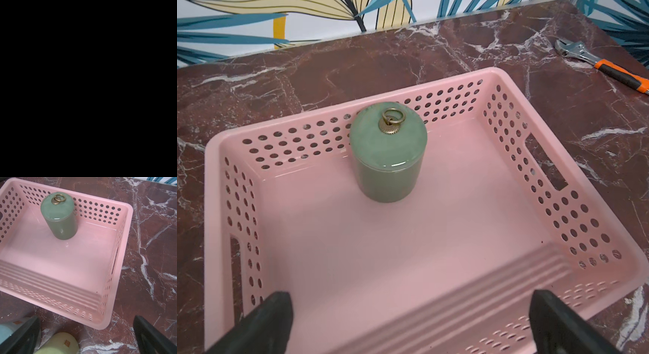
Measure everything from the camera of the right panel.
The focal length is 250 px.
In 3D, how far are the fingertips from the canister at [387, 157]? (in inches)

6.1

